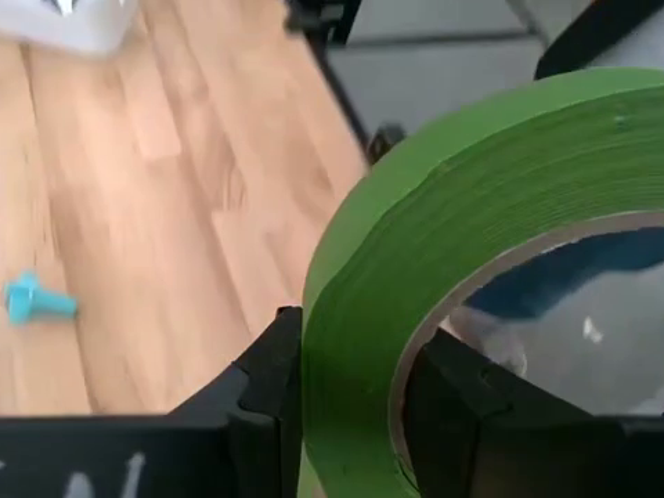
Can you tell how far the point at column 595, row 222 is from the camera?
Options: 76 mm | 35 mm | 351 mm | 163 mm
76 mm
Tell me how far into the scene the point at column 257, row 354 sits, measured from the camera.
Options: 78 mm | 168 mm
78 mm
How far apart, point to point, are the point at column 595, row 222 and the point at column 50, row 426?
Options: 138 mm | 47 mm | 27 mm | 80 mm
80 mm
